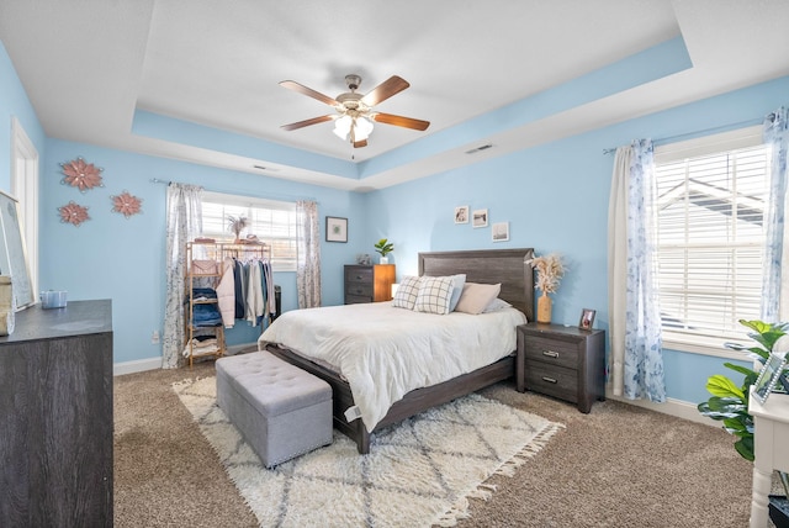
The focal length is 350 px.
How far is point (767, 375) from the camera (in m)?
1.38
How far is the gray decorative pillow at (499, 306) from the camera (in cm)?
372.5
